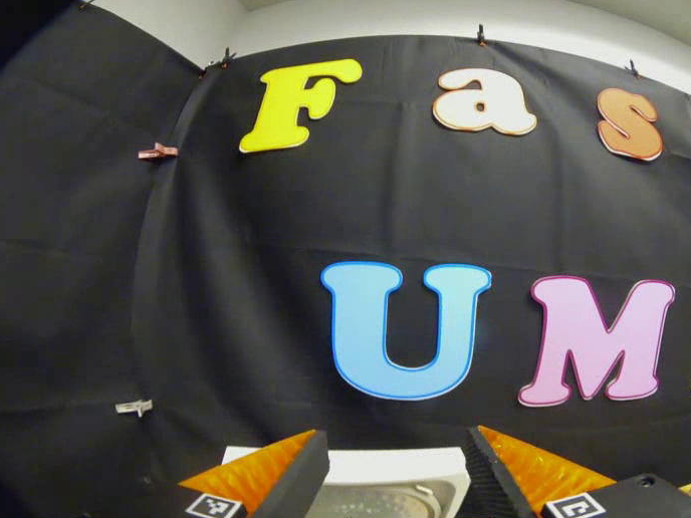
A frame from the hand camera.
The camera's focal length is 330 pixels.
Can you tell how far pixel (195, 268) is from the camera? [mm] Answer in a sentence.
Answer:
The camera is separated from pixel (195, 268) by 728mm.
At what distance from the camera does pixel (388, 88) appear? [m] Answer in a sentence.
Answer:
From the lens, pixel (388, 88) is about 0.699m away.
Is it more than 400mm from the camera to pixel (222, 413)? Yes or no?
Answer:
yes
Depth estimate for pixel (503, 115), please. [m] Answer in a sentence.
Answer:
Pixel (503, 115) sits 0.597m from the camera.
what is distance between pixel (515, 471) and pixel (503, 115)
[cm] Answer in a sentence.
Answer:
Pixel (515, 471) and pixel (503, 115) are 75.2cm apart.
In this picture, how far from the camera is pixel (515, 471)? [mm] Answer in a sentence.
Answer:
Seen from the camera, pixel (515, 471) lies at a depth of 79mm.
